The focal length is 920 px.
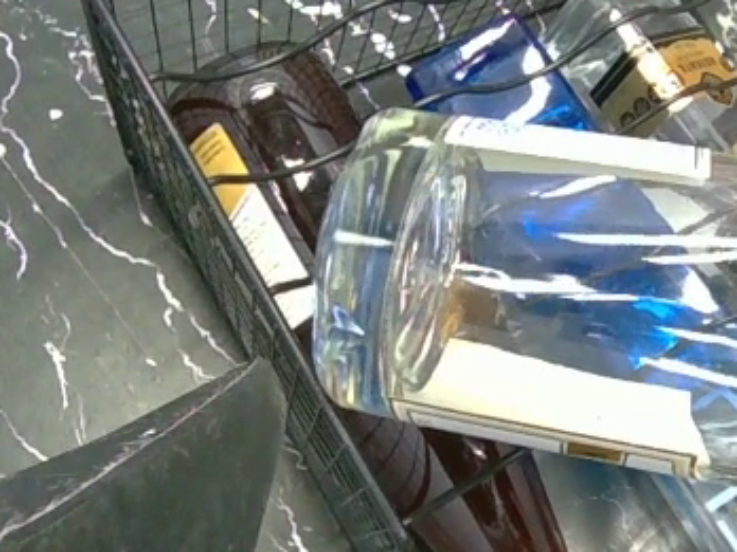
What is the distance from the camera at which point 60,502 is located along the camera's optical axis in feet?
0.307

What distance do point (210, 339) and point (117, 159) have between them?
0.091 m

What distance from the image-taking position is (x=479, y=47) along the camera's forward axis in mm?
393

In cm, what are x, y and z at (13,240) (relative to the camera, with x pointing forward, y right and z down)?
(41.3, -14.2, -1.5)

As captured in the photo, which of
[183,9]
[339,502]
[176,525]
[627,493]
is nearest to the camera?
[176,525]

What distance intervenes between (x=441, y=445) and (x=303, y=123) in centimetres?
13.2

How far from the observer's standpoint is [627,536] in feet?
1.330

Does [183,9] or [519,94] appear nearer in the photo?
[519,94]

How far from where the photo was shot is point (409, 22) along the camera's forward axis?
471 millimetres

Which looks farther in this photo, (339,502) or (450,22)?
(450,22)

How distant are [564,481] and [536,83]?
179 mm

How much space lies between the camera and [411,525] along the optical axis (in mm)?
357

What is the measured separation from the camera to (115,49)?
322 mm

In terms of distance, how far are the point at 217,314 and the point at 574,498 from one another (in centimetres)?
17.8

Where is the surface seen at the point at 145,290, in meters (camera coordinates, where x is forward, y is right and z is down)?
(0.414, -0.091, 0.006)

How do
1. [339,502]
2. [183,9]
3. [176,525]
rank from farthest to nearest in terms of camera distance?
[183,9] → [339,502] → [176,525]

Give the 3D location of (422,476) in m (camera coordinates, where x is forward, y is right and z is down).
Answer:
(0.350, 0.021, 0.076)

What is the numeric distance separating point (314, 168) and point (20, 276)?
13.8cm

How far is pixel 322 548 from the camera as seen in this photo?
0.390 m

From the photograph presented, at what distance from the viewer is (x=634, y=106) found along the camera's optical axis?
1.311 feet

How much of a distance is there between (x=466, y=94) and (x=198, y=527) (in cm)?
30.2

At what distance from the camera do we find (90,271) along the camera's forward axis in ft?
1.357
